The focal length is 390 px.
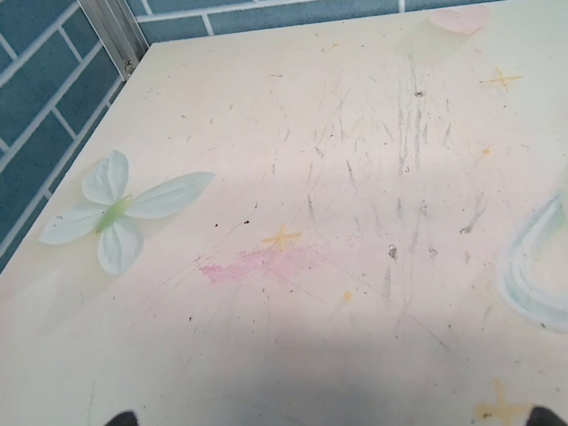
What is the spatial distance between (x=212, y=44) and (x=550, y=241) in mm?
362

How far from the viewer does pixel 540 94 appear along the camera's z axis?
0.254 metres

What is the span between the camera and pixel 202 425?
0.183 m

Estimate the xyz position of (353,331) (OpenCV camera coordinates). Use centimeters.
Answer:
(3.5, 5.4, 18.9)

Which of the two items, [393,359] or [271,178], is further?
[271,178]

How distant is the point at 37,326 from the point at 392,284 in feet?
0.668

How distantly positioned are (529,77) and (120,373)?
320 mm

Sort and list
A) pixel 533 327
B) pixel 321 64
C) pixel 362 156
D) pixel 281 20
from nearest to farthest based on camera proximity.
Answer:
pixel 533 327, pixel 362 156, pixel 321 64, pixel 281 20

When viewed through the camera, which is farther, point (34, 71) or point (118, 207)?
point (34, 71)

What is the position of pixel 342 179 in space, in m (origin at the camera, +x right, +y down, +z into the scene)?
(0.039, -0.020, 0.251)

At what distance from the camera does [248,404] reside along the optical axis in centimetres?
18.3

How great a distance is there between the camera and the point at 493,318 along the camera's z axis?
0.173 m

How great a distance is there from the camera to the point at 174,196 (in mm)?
284

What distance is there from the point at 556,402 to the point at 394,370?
0.065 metres

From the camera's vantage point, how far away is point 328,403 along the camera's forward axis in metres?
0.173

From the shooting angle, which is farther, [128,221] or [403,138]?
[128,221]

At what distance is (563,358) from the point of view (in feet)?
0.510

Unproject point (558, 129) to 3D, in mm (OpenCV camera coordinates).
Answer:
(179, -50, 230)

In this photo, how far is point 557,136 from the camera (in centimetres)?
22.7

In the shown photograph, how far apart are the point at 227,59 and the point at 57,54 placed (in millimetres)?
168

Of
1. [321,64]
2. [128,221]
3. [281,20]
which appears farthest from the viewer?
[281,20]

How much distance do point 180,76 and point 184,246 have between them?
202 mm

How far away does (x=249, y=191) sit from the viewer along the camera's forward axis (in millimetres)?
268
